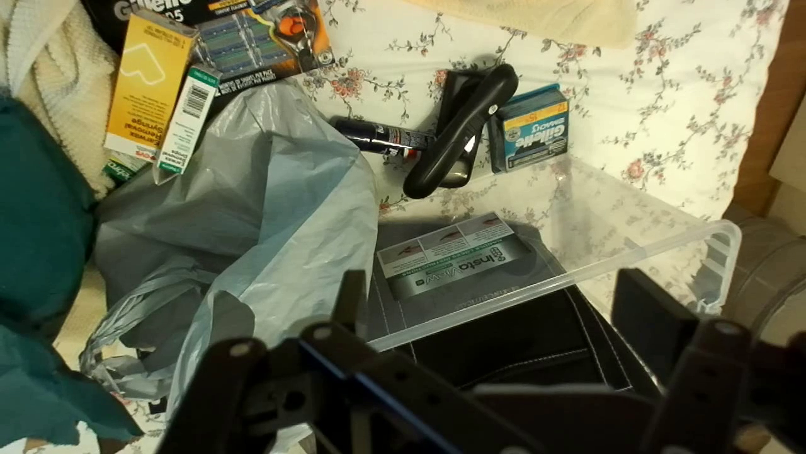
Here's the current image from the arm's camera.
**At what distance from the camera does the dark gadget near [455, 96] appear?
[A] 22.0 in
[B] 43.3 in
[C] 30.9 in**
[A] 22.0 in

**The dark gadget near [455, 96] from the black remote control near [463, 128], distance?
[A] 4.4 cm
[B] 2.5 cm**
[A] 4.4 cm

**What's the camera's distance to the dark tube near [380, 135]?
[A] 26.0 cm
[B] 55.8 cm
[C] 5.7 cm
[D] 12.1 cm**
[B] 55.8 cm

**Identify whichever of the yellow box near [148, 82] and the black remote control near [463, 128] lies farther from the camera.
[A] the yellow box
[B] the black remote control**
[B] the black remote control

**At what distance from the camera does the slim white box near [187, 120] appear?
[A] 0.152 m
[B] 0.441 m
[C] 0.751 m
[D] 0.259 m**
[B] 0.441 m

